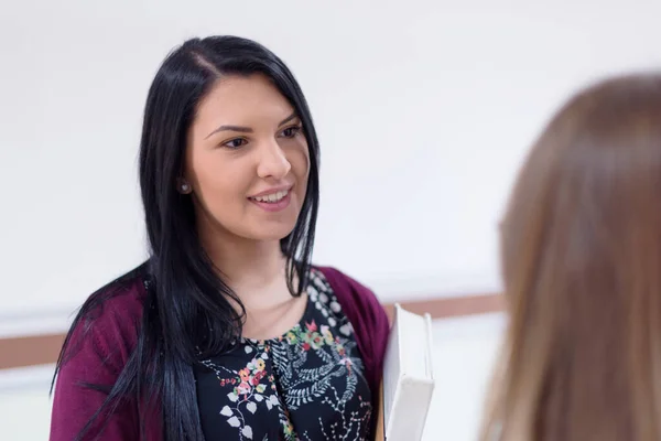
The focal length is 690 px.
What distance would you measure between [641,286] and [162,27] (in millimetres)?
1128

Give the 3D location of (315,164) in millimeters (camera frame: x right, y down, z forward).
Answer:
(-22, -82, 1015)

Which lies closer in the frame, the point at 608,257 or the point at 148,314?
the point at 608,257

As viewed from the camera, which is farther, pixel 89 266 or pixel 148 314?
pixel 89 266

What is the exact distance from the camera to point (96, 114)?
132cm

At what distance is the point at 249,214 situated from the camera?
942mm

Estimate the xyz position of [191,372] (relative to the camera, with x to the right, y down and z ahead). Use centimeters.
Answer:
(-18, 20, 90)

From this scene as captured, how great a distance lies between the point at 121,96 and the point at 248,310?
22.8 inches

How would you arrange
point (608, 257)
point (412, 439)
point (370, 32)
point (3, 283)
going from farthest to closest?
point (370, 32), point (3, 283), point (412, 439), point (608, 257)

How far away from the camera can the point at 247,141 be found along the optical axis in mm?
925

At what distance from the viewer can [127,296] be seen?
94 centimetres

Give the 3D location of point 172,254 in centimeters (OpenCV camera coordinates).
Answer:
(-22, 5, 96)

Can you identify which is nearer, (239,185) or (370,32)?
(239,185)

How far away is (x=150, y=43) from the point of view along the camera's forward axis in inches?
53.1

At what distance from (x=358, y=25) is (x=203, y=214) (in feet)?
2.35

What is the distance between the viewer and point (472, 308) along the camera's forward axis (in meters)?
1.77

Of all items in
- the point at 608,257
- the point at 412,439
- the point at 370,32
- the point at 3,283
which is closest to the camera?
the point at 608,257

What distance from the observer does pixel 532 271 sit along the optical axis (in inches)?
20.0

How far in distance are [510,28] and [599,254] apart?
1334mm

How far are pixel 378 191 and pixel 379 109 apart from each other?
19 centimetres

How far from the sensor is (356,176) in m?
1.57

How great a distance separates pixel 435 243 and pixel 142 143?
925 mm

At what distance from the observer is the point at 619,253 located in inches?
18.5
